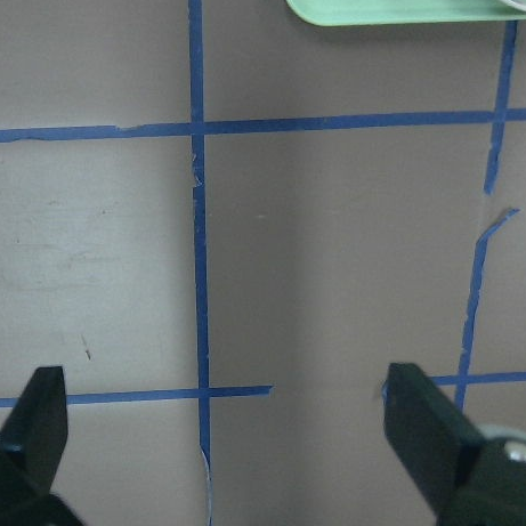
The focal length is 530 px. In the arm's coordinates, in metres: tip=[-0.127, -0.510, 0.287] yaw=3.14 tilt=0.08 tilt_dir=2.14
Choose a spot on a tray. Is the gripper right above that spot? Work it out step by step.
Tray: pixel (328, 1)
Spot straight below the gripper: (192, 202)
Gap right in the image ~ 0.104 m
Gap up in the image ~ 0.149 m
Image right, in the arm's axes = (cos(yaw), sin(yaw)) = (cos(3.14), sin(3.14)) = (-1.000, 0.002)
Image up, in the arm's axes = (-sin(yaw), cos(yaw)) = (-0.002, -1.000)
Move = gap right * image right + gap up * image up = 0.104 * (-1.000, 0.002) + 0.149 * (-0.002, -1.000) = (-0.104, -0.149) m
Target = tip + move = (-0.127, -0.510) + (-0.104, -0.149) = (-0.231, -0.659) m
Distance to move = sqrt((-0.104)**2 + (-0.149)**2) = 0.182 m
Lined up (within 0.02 m)? 0.182 >= 0.02, so no
